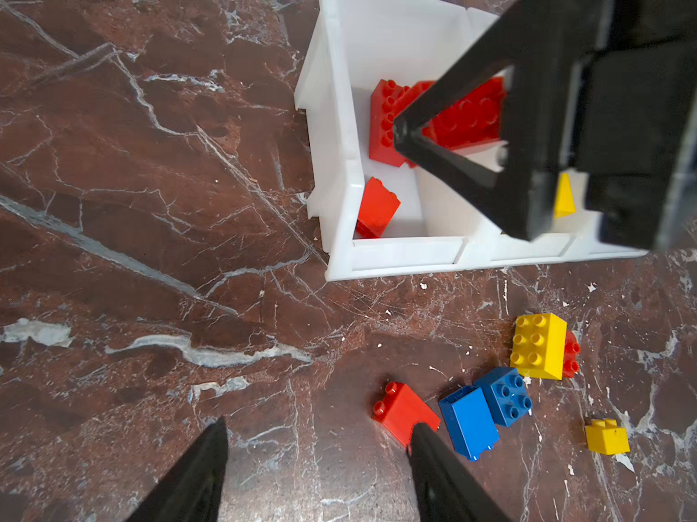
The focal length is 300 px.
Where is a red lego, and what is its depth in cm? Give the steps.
Location: (402, 410)
Edge pixels: (390, 432), (419, 398)
Size in pixels = √((419 − 390)² + (432 − 398)²) = 45 px
True size ≈ 3.1 cm
Depth = focal length × true size ÷ size in pixels = 300 × 3.1 ÷ 45 = 20.7 cm
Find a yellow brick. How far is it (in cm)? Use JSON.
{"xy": [540, 332], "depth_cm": 26.0}
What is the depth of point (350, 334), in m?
0.23
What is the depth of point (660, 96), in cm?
7.0
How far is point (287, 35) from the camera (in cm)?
27.1
